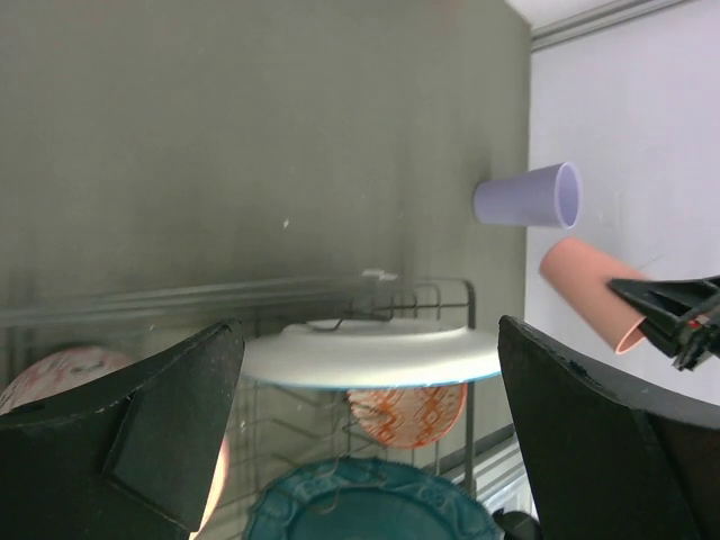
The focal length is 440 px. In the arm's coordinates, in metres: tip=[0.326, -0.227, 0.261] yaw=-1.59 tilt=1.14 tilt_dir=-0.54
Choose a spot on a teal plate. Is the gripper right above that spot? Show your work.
Teal plate: pixel (349, 497)
Going straight down, the gripper lands at: (126, 306)
Offset right in the picture ≈ 0.173 m
Offset up in the picture ≈ -0.177 m
Picture right, in the arm's axes = (cos(yaw), sin(yaw)) = (cos(-1.59), sin(-1.59)) = (-0.019, -1.000)
Picture up, in the arm's axes = (-sin(yaw), cos(yaw)) = (1.000, -0.019)
Move = offset right · picture right + offset up · picture up = 0.173 · (-0.019, -1.000) + (-0.177) · (1.000, -0.019) = (-0.180, -0.170) m
New position = tip + move = (0.326, -0.227) + (-0.180, -0.170) = (0.146, -0.397) m
Length of the move = √((-0.180)² + (-0.170)²) = 0.248 m
Lined up (within 0.02 m)? 0.248 ≥ 0.02, so no
